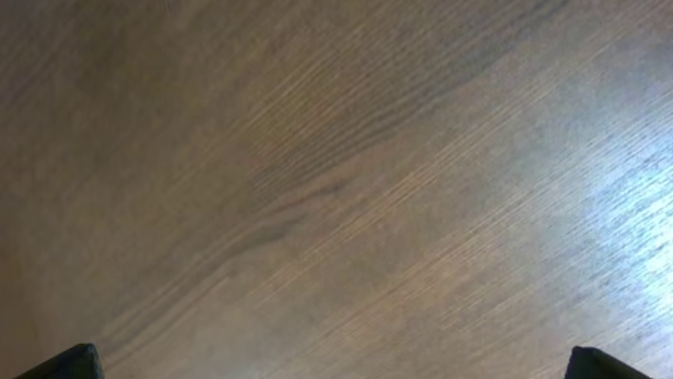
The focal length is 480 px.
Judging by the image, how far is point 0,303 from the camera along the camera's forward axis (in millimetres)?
348

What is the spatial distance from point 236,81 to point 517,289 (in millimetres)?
217

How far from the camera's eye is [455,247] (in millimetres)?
300

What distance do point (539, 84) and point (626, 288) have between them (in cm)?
14.1

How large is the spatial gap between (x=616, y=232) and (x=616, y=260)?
18mm

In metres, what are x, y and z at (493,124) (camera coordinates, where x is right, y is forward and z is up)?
(0.091, 0.277, 0.038)

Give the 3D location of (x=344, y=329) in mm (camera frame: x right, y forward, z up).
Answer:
(6, 324, -95)

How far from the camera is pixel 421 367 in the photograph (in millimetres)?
326

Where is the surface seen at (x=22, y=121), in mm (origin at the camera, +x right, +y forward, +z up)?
(-202, 307, 44)

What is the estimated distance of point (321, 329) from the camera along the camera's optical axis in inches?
12.82

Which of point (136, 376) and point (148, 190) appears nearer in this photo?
point (148, 190)

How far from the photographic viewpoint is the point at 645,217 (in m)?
0.283

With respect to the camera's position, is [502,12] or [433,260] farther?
[433,260]

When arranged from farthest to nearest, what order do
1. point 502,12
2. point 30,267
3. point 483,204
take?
1. point 30,267
2. point 483,204
3. point 502,12

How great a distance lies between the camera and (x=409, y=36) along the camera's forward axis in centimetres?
26.9

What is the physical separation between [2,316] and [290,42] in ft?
0.962

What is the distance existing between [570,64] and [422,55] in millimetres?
81

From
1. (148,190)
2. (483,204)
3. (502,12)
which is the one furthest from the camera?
(148,190)

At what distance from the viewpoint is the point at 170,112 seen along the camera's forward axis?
11.63 inches

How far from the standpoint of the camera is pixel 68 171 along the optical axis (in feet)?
1.028

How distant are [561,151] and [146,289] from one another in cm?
28.3

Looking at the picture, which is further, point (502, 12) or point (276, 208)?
point (276, 208)

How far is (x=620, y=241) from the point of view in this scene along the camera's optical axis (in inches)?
11.34
